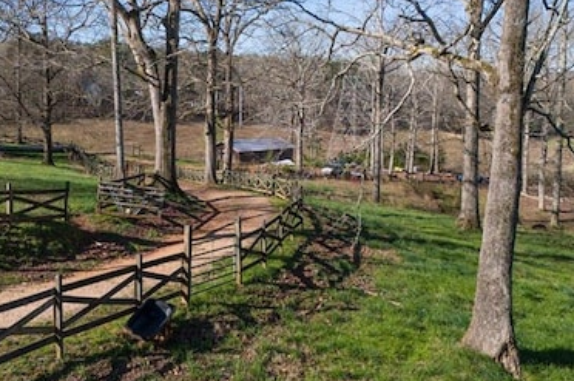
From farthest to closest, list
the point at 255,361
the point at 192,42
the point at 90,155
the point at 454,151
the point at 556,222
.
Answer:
1. the point at 454,151
2. the point at 90,155
3. the point at 556,222
4. the point at 192,42
5. the point at 255,361

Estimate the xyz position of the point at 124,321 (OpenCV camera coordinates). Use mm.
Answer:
(-2957, 2380, 9797)

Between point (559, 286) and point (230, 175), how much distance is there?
1920 cm

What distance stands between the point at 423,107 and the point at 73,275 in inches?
1775

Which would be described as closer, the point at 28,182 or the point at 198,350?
the point at 198,350

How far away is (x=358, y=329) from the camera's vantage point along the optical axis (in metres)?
10.4

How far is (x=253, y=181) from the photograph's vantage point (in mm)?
29183

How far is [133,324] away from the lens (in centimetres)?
887

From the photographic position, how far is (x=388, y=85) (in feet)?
150

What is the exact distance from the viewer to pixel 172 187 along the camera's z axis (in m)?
21.5

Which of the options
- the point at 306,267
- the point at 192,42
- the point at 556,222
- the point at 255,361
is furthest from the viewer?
the point at 556,222

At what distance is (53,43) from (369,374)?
796 inches

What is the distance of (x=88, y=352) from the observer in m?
8.57

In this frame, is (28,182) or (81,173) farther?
(81,173)

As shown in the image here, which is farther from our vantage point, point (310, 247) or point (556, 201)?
point (556, 201)

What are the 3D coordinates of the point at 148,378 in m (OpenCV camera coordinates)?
(-2.05, 2.78, 8.06)

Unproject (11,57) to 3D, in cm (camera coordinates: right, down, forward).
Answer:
(-2133, -1029, 4023)

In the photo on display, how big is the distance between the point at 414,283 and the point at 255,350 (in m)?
5.34

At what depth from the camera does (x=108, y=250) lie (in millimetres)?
14775

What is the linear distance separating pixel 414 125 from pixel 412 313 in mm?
36672

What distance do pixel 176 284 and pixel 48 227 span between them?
539 cm

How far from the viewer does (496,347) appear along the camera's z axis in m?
9.37

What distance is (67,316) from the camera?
983 centimetres
